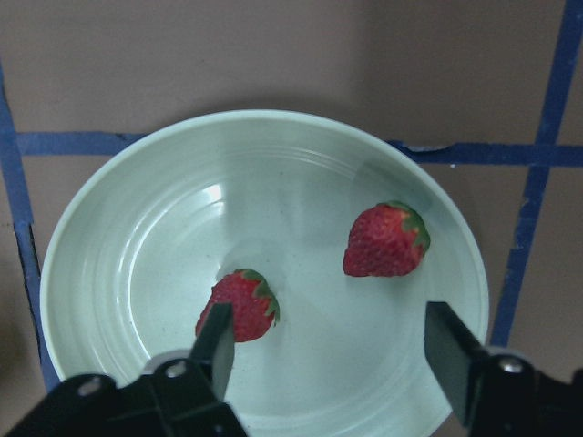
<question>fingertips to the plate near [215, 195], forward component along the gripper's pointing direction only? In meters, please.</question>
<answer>0.04 meters</answer>
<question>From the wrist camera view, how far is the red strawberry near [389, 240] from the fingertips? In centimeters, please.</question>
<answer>4 centimeters</answer>
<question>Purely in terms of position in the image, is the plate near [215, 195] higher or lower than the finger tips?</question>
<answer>higher</answer>
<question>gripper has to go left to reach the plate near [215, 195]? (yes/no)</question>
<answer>yes</answer>
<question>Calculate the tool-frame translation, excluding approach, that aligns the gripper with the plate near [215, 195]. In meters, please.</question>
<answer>left: 0.05 meters, then up: 0.04 meters</answer>
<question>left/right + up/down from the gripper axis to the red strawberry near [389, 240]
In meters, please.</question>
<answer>right: 0.02 meters, then up: 0.03 meters</answer>
